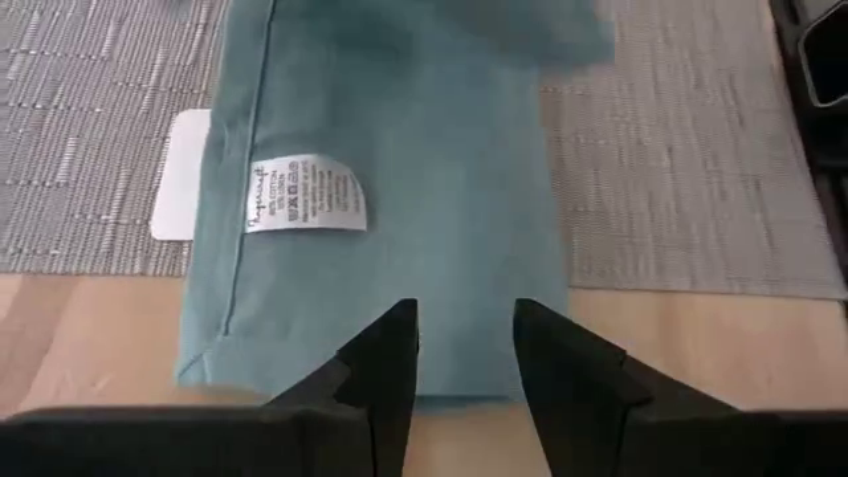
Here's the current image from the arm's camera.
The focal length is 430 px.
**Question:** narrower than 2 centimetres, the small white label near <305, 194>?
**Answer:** No

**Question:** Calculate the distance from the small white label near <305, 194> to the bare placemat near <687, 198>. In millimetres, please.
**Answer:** 149 millimetres

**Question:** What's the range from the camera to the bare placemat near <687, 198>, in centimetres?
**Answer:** 17.3 centimetres

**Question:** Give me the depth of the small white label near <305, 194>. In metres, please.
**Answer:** 0.143 metres

